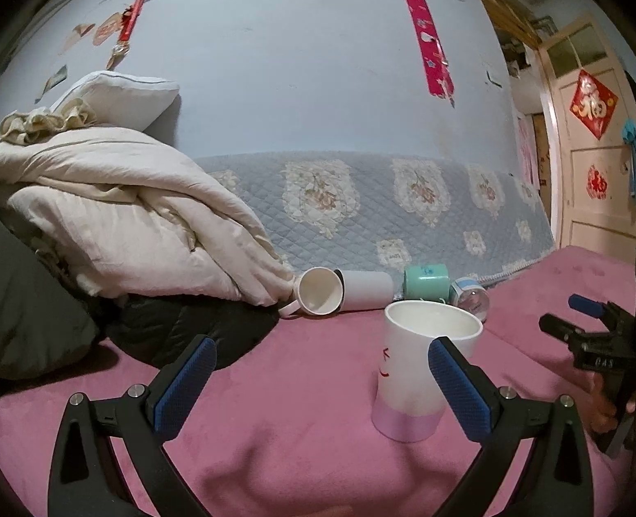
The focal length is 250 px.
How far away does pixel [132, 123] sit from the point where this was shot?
42.6 cm
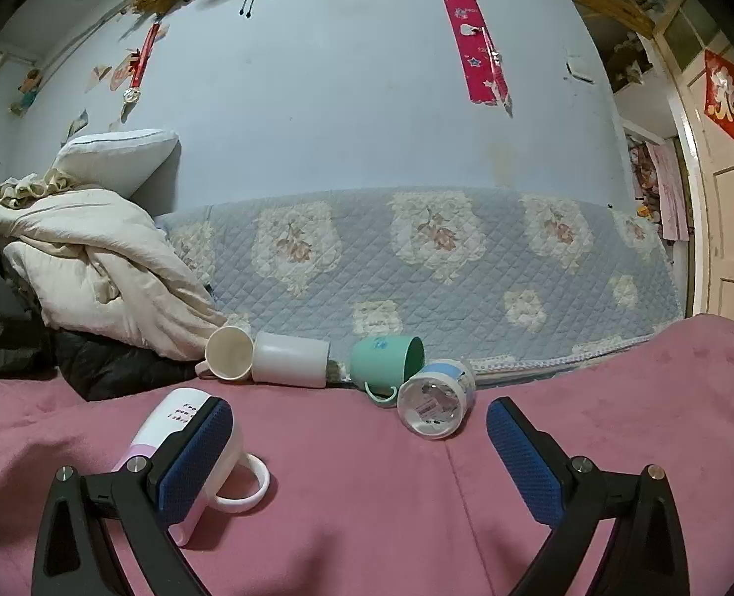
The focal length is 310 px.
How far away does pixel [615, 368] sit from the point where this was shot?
39.1 cm
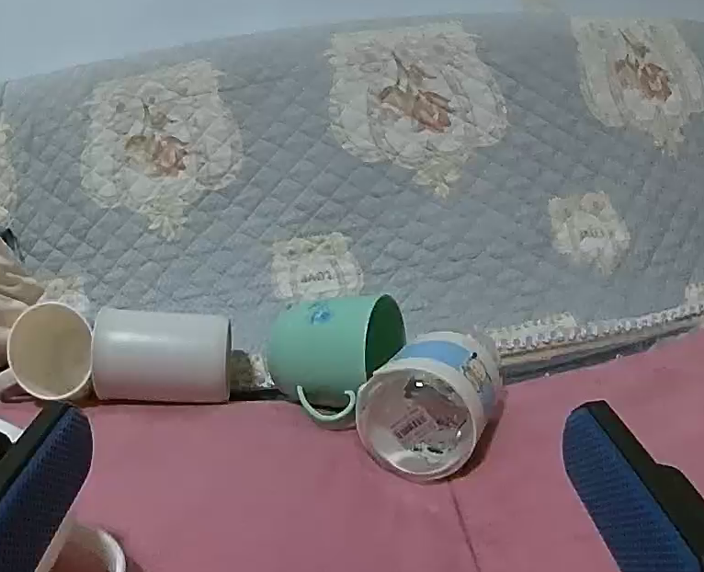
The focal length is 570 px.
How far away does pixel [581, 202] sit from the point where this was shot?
56.8 cm
